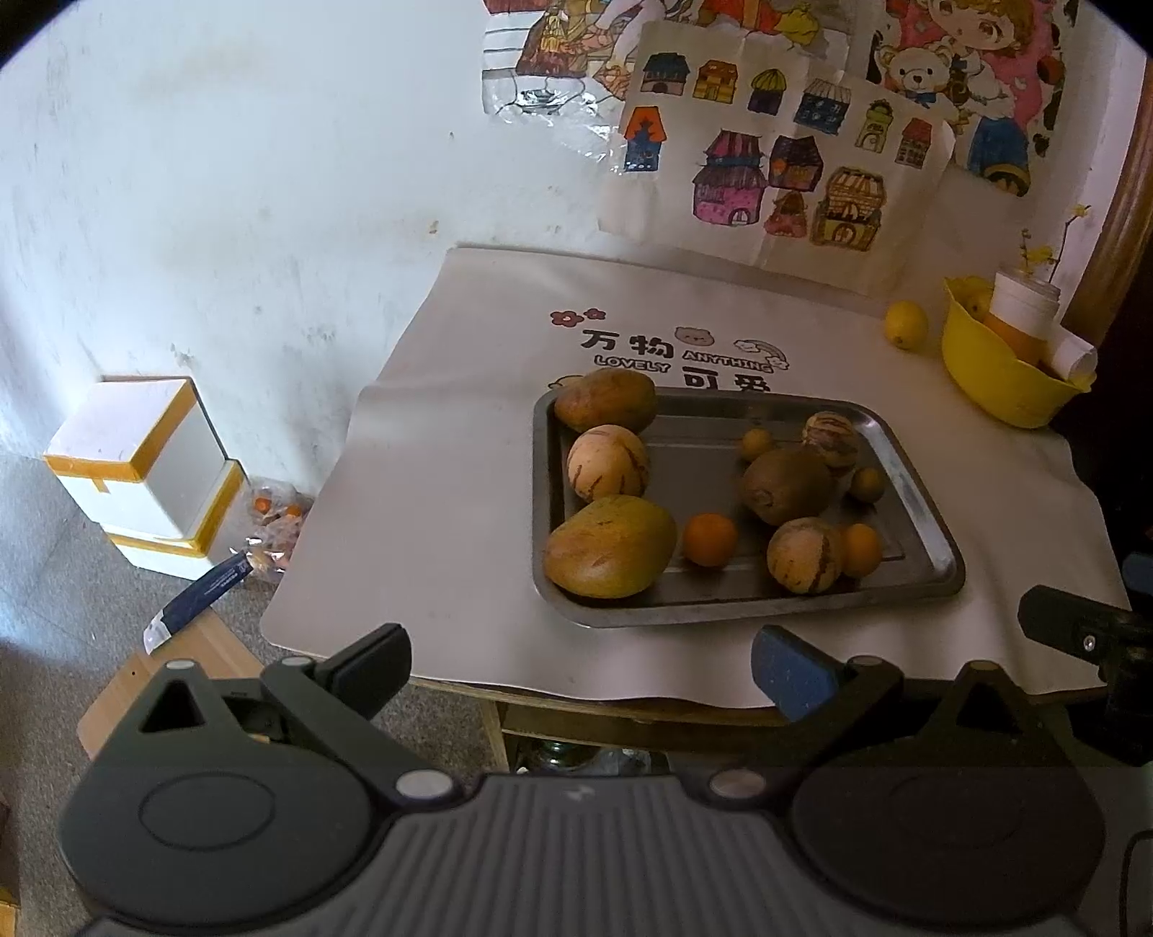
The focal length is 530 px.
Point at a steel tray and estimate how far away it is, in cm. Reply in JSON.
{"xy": [927, 520], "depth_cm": 34.9}
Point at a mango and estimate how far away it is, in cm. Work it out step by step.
Pixel: (610, 548)
Edges: (548, 537), (671, 556)
Size in pixels = sqrt((671 - 548)^2 + (556 - 537)^2) = 124 px
Real size ≈ 6.7 cm
Depth = focal length * real size / size in pixels = 530 * 6.7 / 124 = 28.6 cm
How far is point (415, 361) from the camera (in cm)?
44.0
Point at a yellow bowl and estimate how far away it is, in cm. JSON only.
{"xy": [999, 379], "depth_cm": 41.7}
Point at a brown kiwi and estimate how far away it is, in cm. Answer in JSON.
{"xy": [788, 485], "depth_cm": 31.7}
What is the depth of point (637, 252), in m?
0.575
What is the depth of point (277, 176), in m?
0.510
